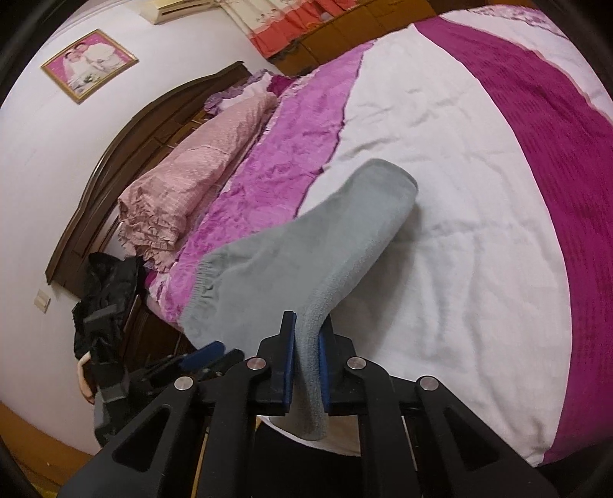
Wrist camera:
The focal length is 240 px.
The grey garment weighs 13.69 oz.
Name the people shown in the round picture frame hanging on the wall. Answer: The frame is rectangular, not round, and I can't tell who they are.
Say how far the pants @ [307, 260] is from the dark wooden headboard @ [125, 153]. Answer: I'd say 134.5 cm.
Taking 13 cm as the threshold, is the pants @ [307, 260] beyond it from the camera? Write 1 for yes and 0 for no. Answer: 1
Which one is closer to the lens, point [269, 298] or the dark wooden headboard @ [125, 153], in this image? Answer: Point [269, 298] is closer.
What's the depth of point [446, 272] in this frame? Answer: 14.2 cm from the camera.
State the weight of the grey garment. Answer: 13.69 oz
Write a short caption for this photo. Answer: A robotic gripper holds a piece of grey clothing over a bed.
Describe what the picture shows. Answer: A black gripper pinches a grey garment lying on a bed with white and magenta bedding, with a pink pillow, a dark wooden headboard and a framed photo on the wall nearby.
